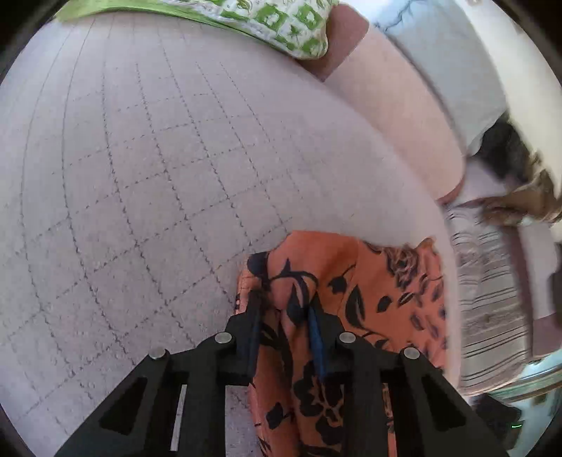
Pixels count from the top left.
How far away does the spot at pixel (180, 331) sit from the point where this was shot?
106 millimeters
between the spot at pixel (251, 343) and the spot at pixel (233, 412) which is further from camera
The spot at pixel (233, 412)
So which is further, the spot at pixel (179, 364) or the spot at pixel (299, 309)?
The spot at pixel (299, 309)
